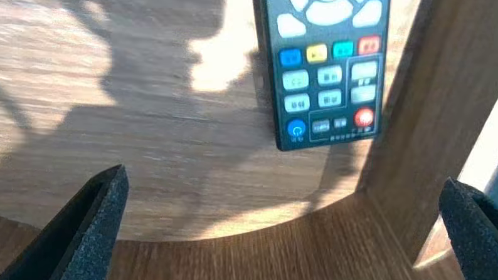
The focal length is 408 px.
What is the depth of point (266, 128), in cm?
19.9
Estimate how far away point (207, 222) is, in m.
0.229
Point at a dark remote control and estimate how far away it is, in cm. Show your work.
Location: (328, 62)
Endpoints: (266, 59), (385, 59)
Apparent size = 385 - 266 = 119 px
True size: about 5.2 cm
Depth = focal length * true size / apparent size = 408 * 5.2 / 119 = 17.8 cm
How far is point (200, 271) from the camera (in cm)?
21.6
